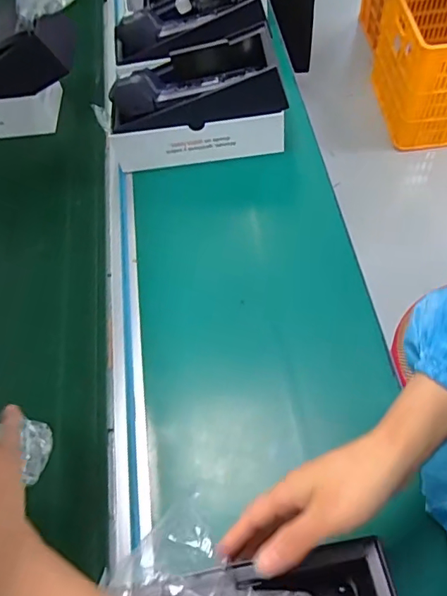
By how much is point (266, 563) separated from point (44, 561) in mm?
148

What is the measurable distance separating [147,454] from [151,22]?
64.6 cm

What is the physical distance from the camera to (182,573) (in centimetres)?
35.5

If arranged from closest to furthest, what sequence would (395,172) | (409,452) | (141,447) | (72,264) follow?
1. (409,452)
2. (141,447)
3. (72,264)
4. (395,172)

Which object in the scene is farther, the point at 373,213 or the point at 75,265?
the point at 373,213

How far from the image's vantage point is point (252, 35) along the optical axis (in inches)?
27.37

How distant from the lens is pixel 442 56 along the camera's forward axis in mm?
1394

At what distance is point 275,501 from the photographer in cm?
34.4

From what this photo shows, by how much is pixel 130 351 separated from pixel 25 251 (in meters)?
0.210

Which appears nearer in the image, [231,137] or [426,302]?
[426,302]

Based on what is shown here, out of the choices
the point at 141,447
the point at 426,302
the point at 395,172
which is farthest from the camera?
the point at 395,172

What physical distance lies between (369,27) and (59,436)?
2.167 meters

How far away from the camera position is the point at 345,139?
6.999 feet

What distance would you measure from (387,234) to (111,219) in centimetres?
130.8

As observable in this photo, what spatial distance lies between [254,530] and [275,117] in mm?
560

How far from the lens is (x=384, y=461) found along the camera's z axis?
322 mm

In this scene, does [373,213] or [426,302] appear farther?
[373,213]

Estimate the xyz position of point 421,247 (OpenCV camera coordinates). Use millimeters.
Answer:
(759, -190, 1792)

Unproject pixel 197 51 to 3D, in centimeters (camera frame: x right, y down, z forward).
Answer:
(-3.6, -36.0, 70.5)

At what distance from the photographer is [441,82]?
1.470 metres

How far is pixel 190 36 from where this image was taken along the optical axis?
0.774 meters

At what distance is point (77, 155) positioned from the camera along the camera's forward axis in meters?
0.818

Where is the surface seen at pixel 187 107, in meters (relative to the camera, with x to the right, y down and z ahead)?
(-0.049, -0.270, 0.685)
